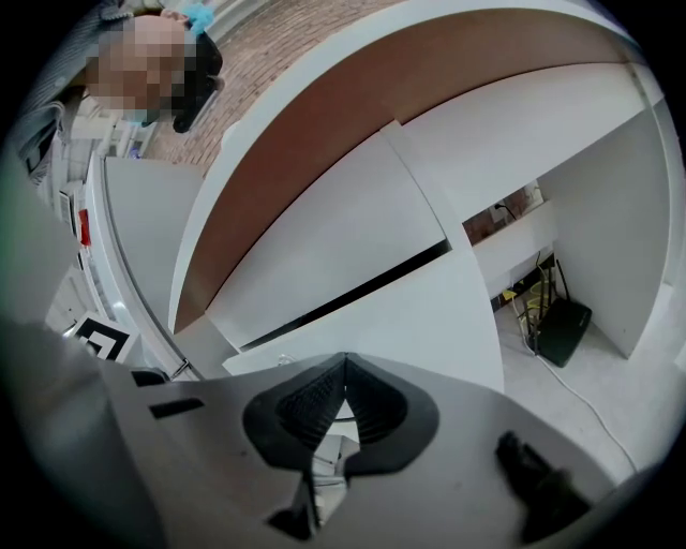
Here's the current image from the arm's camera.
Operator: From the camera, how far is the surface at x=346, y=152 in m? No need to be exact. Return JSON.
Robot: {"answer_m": 0.09}
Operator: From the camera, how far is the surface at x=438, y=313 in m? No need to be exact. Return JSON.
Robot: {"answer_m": 0.09}
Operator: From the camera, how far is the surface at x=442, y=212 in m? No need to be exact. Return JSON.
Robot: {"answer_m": 0.09}
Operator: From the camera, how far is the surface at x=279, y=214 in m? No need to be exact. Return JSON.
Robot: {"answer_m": 0.11}
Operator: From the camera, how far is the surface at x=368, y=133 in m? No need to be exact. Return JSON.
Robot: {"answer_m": 0.08}
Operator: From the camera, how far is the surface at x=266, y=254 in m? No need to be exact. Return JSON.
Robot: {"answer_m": 0.13}
